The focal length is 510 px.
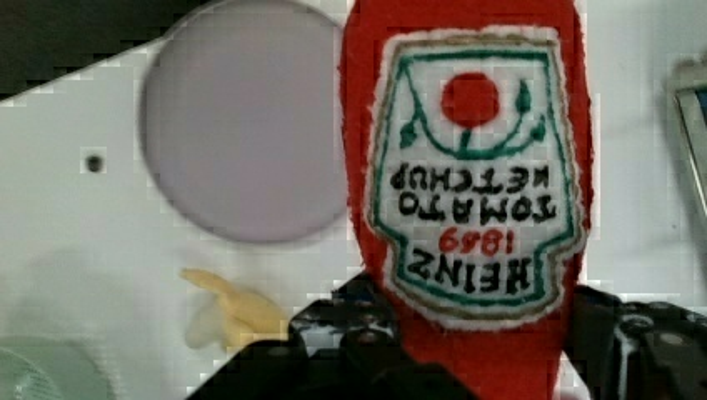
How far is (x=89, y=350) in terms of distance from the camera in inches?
18.77

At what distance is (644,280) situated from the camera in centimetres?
51.2

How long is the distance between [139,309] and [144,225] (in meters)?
0.078

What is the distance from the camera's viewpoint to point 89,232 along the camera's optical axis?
483 mm

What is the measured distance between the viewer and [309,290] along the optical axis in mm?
493

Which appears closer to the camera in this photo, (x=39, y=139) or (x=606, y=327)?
(x=606, y=327)

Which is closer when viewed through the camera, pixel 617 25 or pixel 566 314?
pixel 566 314

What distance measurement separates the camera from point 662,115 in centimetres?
50.6

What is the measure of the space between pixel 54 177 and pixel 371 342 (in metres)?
0.476

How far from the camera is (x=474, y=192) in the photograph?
135 millimetres

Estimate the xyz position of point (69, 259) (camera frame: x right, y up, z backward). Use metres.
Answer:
(-0.272, -0.060, -0.481)

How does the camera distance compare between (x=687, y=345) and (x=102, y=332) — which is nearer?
(x=687, y=345)

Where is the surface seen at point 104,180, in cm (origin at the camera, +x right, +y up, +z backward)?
(-24.2, 1.3, -48.6)

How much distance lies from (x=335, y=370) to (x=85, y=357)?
45.9cm

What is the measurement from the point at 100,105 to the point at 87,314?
0.195 metres

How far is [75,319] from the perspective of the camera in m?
0.478

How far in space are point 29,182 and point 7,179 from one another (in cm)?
2.0

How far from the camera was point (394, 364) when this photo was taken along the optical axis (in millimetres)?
99

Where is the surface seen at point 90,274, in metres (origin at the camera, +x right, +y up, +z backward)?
(-0.252, -0.074, -0.481)

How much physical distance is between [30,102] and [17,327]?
0.687ft

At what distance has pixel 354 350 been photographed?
105mm
